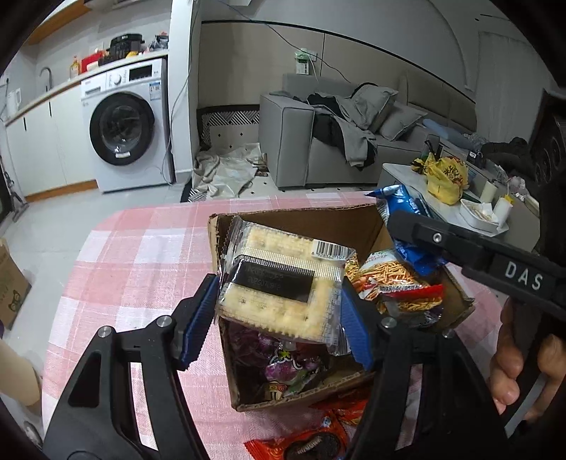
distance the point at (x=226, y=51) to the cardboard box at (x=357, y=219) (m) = 2.49
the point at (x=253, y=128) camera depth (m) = 2.31
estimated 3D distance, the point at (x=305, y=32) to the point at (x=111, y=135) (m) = 2.27
